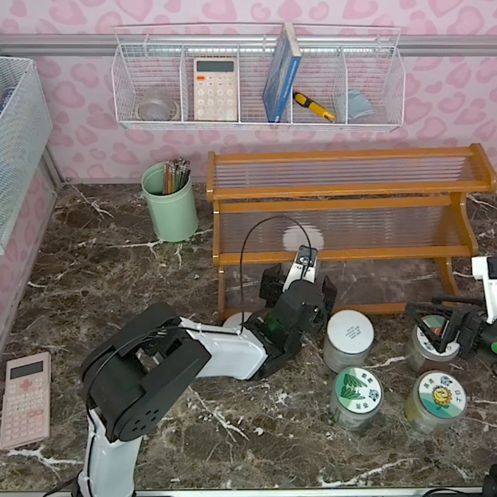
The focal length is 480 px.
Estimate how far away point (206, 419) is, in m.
0.85
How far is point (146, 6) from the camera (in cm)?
93.5
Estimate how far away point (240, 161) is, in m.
0.87
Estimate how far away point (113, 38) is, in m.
0.92
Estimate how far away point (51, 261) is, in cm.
108.2
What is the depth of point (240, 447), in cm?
82.4
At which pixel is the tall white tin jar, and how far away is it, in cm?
(350, 334), 85.0 cm
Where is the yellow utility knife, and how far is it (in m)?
(298, 97), 1.001 m
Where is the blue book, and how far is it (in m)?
(282, 80), 0.897 m
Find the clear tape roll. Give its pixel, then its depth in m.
(154, 109), 0.979 m
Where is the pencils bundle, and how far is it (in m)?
(177, 171), 1.012 m
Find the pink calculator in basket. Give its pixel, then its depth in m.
(215, 79), 0.956 m
